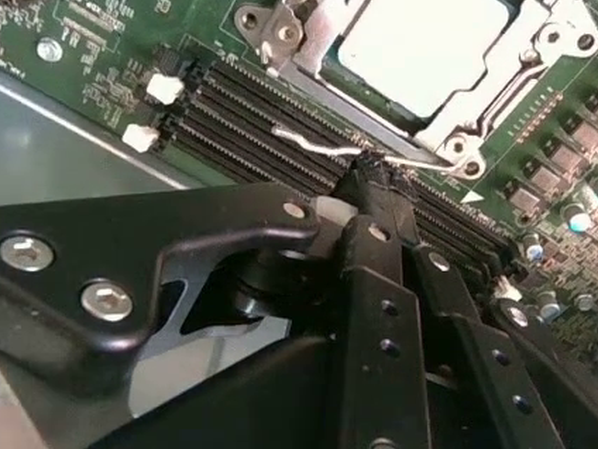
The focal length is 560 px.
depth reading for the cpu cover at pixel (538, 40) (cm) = 17
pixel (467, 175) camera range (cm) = 20
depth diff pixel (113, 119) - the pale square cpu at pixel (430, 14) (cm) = 4
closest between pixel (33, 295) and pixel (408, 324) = pixel (33, 295)
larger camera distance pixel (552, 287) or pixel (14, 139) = pixel (552, 287)
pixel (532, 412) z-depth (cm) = 8
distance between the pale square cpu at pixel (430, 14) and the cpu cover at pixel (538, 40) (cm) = 4
